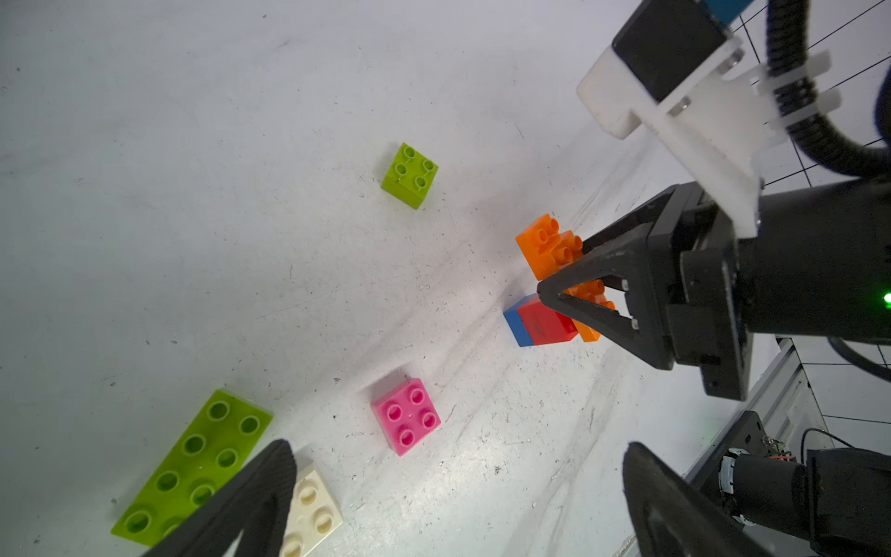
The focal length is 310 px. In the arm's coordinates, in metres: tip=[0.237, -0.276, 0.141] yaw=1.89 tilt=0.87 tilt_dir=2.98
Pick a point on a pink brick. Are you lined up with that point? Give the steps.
Pink brick: at (405, 416)
Where the gripper would land if lowered straight down: (372, 416)
Gap right in the image ≈ 0.018 m
Gap up in the image ≈ -0.001 m
Image right, in the arm's axes = (cos(yaw), sin(yaw)) = (cos(1.89), sin(1.89)) = (-0.314, 0.949)
Image up, in the arm's axes = (-sin(yaw), cos(yaw)) = (-0.949, -0.314)
Move = gap right × image right + gap up × image up = 0.018 × (-0.314, 0.949) + (-0.001) × (-0.949, -0.314) = (-0.005, 0.017) m
Goal = tip + move = (0.237, -0.276) + (-0.005, 0.017) = (0.232, -0.259) m
Length of the move = √((-0.005)² + 0.017²) = 0.018 m
Lined up (within 0.02 m)? 0.018 < 0.02, so yes
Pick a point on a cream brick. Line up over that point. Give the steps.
Cream brick: at (308, 510)
Where the gripper would land if lowered straight down: (372, 416)
Gap right in the image ≈ -0.031 m
Gap up in the image ≈ -0.040 m
Image right, in the arm's axes = (cos(yaw), sin(yaw)) = (cos(1.89), sin(1.89)) = (-0.314, 0.949)
Image up, in the arm's axes = (-sin(yaw), cos(yaw)) = (-0.949, -0.314)
Move = gap right × image right + gap up × image up = -0.031 × (-0.314, 0.949) + (-0.040) × (-0.949, -0.314) = (0.048, -0.017) m
Goal = tip + move = (0.237, -0.276) + (0.048, -0.017) = (0.285, -0.293) m
Length of the move = √(0.048² + (-0.017)²) = 0.051 m
Lined up already (within 0.02 m)? 0.051 ≥ 0.02, so no
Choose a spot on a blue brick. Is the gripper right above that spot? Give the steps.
Blue brick: at (513, 323)
Where the gripper would land if lowered straight down: (372, 416)
Gap right in the image ≈ 0.110 m
Gap up in the image ≈ 0.059 m
Image right, in the arm's axes = (cos(yaw), sin(yaw)) = (cos(1.89), sin(1.89)) = (-0.314, 0.949)
Image up, in the arm's axes = (-sin(yaw), cos(yaw)) = (-0.949, -0.314)
Move = gap right × image right + gap up × image up = 0.110 × (-0.314, 0.949) + 0.059 × (-0.949, -0.314) = (-0.091, 0.086) m
Goal = tip + move = (0.237, -0.276) + (-0.091, 0.086) = (0.146, -0.190) m
Length of the move = √((-0.091)² + 0.086²) = 0.125 m
Lined up (within 0.02 m)? 0.125 ≥ 0.02, so no
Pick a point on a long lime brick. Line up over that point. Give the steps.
Long lime brick: at (192, 465)
Where the gripper would land if lowered straight down: (372, 416)
Gap right in the image ≈ -0.084 m
Gap up in the image ≈ -0.016 m
Image right, in the arm's axes = (cos(yaw), sin(yaw)) = (cos(1.89), sin(1.89)) = (-0.314, 0.949)
Image up, in the arm's axes = (-sin(yaw), cos(yaw)) = (-0.949, -0.314)
Move = gap right × image right + gap up × image up = -0.084 × (-0.314, 0.949) + (-0.016) × (-0.949, -0.314) = (0.042, -0.075) m
Goal = tip + move = (0.237, -0.276) + (0.042, -0.075) = (0.279, -0.351) m
Length of the move = √(0.042² + (-0.075)²) = 0.086 m
Lined up already (within 0.02 m)? 0.086 ≥ 0.02, so no
